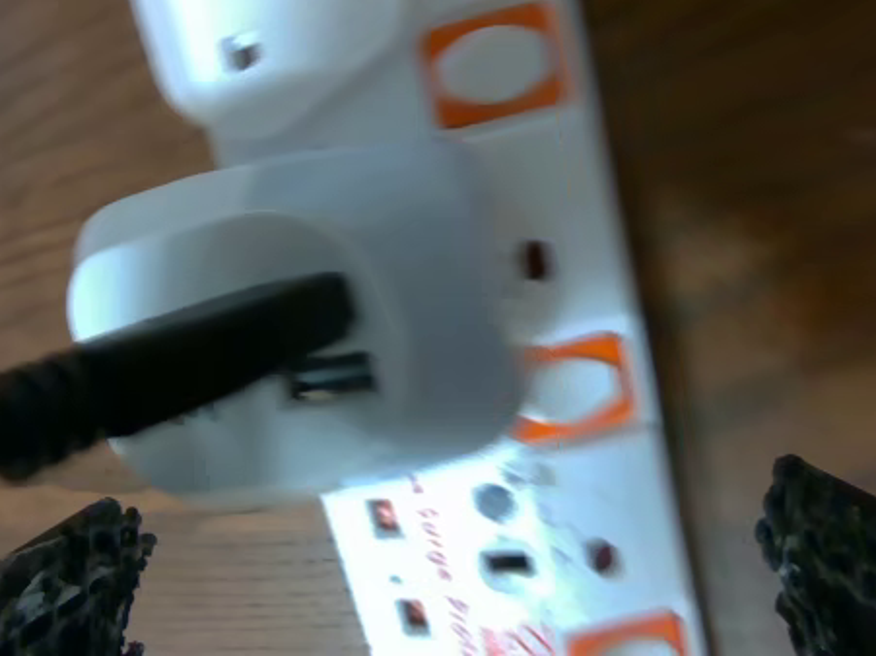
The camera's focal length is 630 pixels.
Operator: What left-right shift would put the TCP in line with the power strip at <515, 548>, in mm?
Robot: right 17
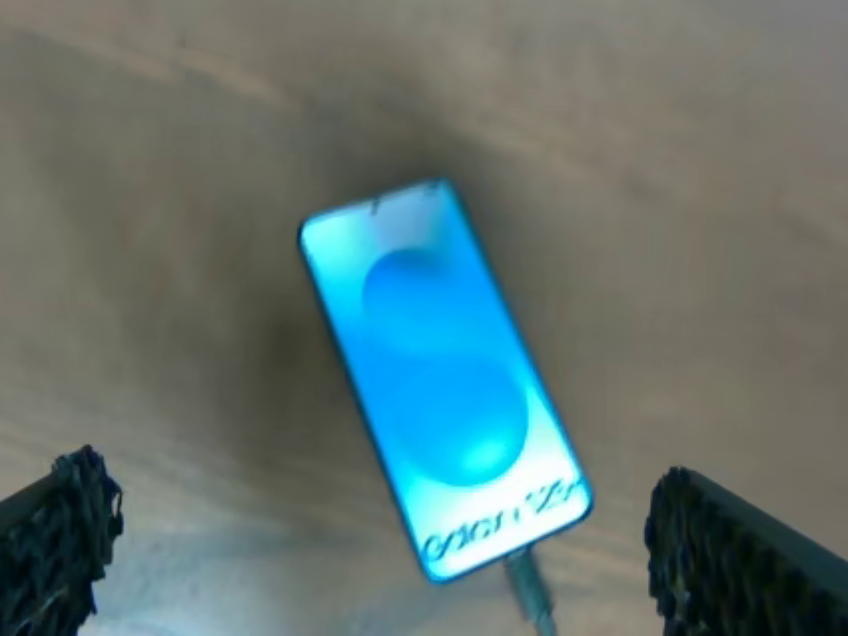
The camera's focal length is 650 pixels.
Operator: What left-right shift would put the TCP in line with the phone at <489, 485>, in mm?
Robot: right 43
